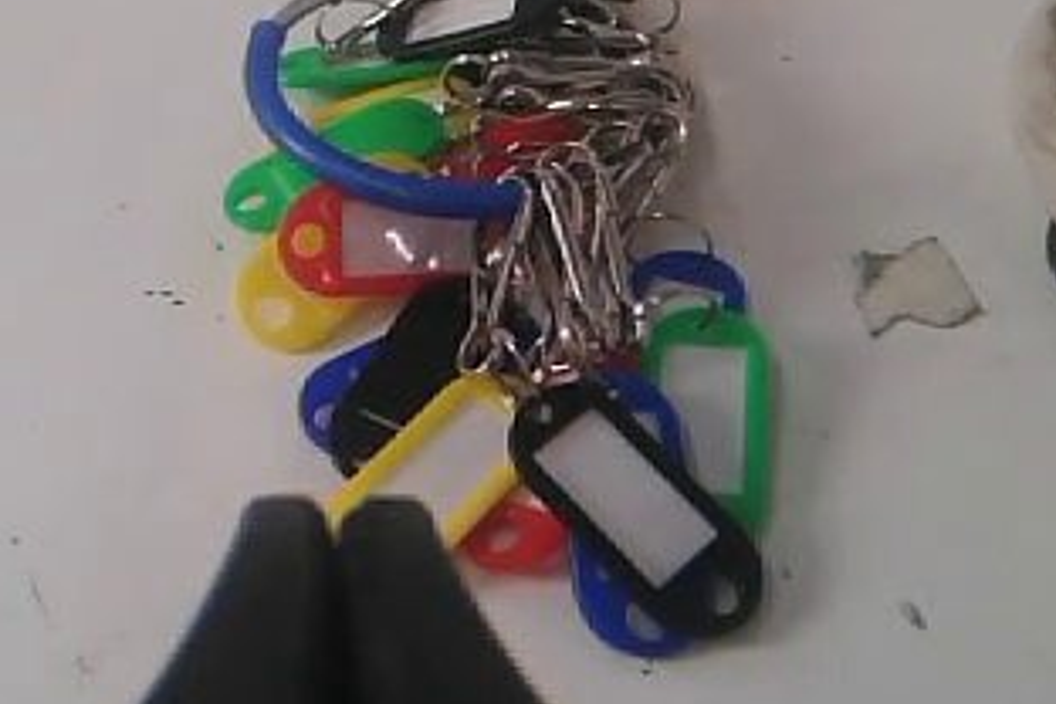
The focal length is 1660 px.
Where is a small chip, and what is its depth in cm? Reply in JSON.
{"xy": [912, 282], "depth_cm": 30.9}
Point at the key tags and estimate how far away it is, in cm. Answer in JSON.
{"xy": [539, 269], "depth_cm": 30.0}
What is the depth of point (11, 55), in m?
0.393
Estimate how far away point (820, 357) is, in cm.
29.8
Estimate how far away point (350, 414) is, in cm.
29.4
